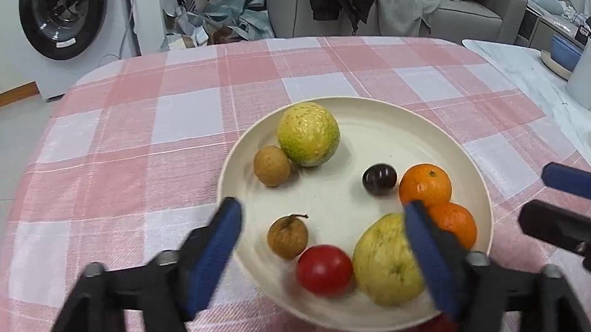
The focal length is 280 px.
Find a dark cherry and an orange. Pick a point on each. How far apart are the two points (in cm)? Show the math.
Dark cherry: pixel (379, 179), depth ≈ 20.2 cm
Orange: pixel (424, 185), depth ≈ 18.5 cm
Difference in the image plane ≈ 3.0 cm
Depth difference = 20.2 - 18.5 = 1.7 cm
Distance = sqrt(difference in the image plane^2 + depth difference^2) = sqrt(3.0^2 + 1.7^2) = 3.4 cm
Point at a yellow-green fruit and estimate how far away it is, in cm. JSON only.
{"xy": [386, 259], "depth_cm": 13.0}
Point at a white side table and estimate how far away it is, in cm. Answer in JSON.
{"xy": [534, 70], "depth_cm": 72.9}
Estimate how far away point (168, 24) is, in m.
1.05
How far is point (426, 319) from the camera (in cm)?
12.1
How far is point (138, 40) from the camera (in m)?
1.00
